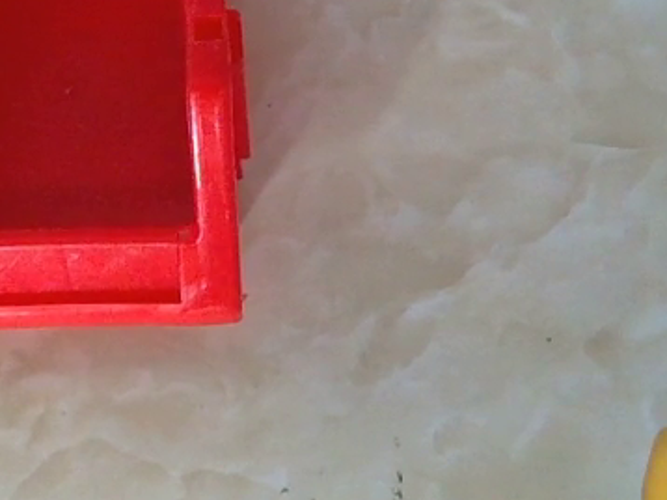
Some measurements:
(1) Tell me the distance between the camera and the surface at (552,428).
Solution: 8.7 inches.
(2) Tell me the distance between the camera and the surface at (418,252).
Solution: 9.3 inches.
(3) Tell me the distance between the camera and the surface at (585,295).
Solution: 9.2 inches.
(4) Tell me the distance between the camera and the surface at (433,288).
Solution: 9.2 inches.
